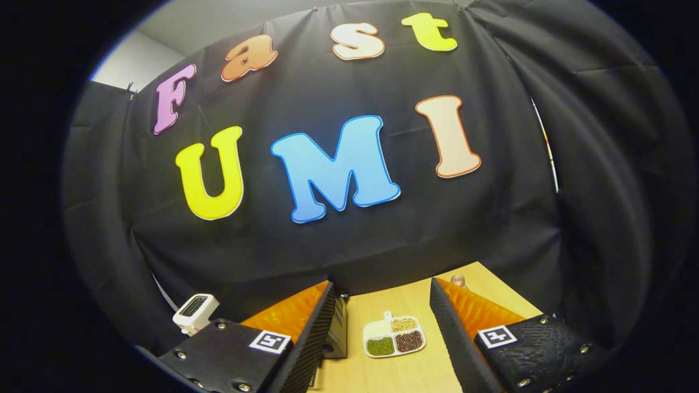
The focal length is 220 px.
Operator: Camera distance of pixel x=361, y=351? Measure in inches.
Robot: I'd estimate 16 in.
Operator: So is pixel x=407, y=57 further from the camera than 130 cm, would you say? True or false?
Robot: false
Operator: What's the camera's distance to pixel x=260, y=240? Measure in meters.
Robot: Roughly 0.68 m.
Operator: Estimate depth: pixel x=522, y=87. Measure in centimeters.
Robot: About 50 cm from the camera.
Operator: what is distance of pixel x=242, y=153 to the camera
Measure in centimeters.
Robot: Looks like 63 cm.
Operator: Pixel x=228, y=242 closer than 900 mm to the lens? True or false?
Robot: true
